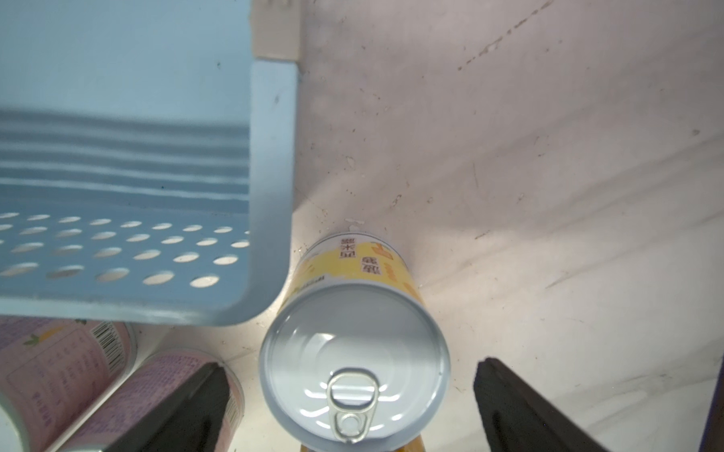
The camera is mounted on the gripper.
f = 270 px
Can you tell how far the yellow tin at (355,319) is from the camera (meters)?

about 0.104 m

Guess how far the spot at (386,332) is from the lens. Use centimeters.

about 10.6 cm

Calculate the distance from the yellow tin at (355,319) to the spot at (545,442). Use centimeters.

about 6.1 cm

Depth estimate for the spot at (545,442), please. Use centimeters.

about 6.6 cm

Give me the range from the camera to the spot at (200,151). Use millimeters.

about 141 mm

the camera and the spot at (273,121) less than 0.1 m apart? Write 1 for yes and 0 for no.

1

